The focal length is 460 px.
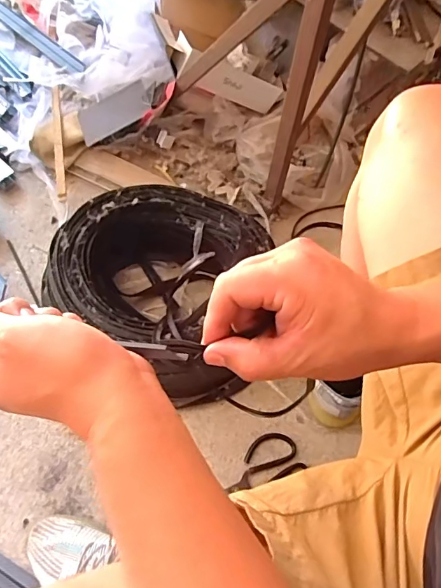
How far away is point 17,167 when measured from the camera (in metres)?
1.022

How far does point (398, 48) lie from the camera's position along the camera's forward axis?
3.114 ft

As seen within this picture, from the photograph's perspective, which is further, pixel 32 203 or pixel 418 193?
pixel 32 203

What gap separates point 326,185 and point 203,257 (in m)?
0.353

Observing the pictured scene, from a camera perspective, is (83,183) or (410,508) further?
(83,183)

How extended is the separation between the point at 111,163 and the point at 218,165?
245 millimetres

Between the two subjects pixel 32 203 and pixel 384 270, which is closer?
pixel 384 270

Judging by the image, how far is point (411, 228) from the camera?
0.475m

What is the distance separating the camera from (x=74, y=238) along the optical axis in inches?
32.00

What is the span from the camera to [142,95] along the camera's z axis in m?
0.993

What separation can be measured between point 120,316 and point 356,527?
0.487 meters

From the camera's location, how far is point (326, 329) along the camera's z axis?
287 mm

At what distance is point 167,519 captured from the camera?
0.790 feet

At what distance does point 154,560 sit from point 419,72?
1.308m

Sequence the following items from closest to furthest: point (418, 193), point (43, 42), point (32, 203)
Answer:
1. point (418, 193)
2. point (32, 203)
3. point (43, 42)

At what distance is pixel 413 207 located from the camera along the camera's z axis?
1.545 ft

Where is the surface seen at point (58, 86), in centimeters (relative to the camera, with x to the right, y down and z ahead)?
(-37.9, -48.5, 106.6)

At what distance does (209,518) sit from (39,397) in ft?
0.399

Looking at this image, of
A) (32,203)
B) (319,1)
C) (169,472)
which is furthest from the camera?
(32,203)

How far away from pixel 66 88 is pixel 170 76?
0.260 m

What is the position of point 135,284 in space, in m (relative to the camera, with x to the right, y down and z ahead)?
(-0.173, -0.019, 0.928)

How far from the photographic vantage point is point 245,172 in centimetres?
104.2

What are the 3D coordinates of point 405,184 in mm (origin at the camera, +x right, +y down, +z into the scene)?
(188, -111, 472)
